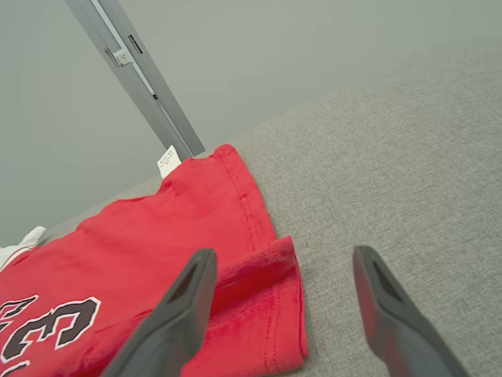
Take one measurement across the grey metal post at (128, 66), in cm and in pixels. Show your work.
Actual size ≈ 7.6 cm
Opposite edges: (115, 75), (148, 53)
Apparent size = sqrt((148 - 115)^2 + (75 - 53)^2) = 40 px
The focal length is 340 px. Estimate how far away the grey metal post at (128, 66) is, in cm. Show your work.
Depth = focal length * actual size / apparent size = 340 * 7.6 / 40 = 64.6 cm
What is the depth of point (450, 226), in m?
0.19
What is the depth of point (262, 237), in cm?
23.3
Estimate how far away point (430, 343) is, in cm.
7.3
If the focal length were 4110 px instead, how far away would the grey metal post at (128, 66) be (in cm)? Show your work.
Depth = focal length * actual size / apparent size = 4110 * 7.6 / 40 = 780.9 cm
